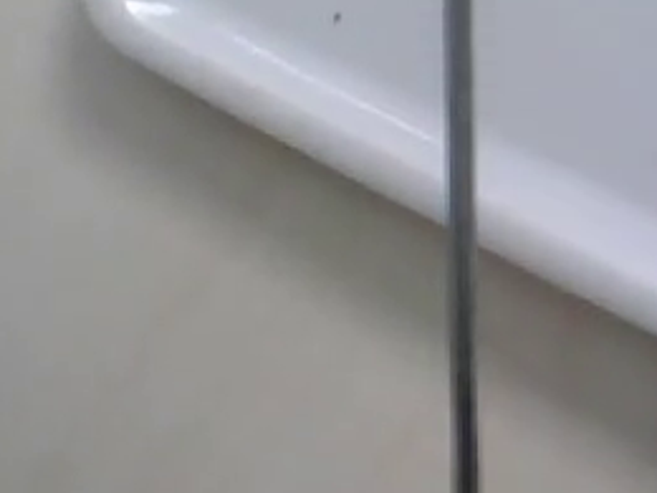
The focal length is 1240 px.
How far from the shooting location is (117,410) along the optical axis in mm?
230

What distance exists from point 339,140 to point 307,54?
0.024m

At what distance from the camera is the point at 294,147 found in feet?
0.767

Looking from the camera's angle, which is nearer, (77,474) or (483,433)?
(483,433)

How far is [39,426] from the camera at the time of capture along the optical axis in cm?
23.6

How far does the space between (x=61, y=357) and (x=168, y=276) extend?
1.00 inches

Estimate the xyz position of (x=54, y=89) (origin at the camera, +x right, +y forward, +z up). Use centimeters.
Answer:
(-5.6, 26.5, 3.2)

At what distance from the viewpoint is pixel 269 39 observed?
0.803ft

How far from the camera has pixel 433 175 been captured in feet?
0.705

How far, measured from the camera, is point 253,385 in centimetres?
22.0

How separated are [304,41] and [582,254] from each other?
7.4 cm

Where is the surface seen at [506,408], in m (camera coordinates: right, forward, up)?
(0.029, 0.199, -0.026)

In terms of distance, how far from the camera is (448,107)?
223mm

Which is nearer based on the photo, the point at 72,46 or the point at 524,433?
the point at 524,433

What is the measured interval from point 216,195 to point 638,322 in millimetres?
86

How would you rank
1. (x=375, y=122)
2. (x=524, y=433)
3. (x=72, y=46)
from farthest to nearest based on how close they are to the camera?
(x=72, y=46) → (x=375, y=122) → (x=524, y=433)

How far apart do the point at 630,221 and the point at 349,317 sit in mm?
51

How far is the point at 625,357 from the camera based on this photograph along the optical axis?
7.61 inches

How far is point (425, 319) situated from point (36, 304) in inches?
3.19

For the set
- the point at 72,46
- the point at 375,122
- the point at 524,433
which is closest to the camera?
the point at 524,433

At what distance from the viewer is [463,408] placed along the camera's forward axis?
7.92 inches

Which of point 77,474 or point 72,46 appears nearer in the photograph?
point 77,474

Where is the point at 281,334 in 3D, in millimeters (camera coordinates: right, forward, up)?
(-8, 221, -16)
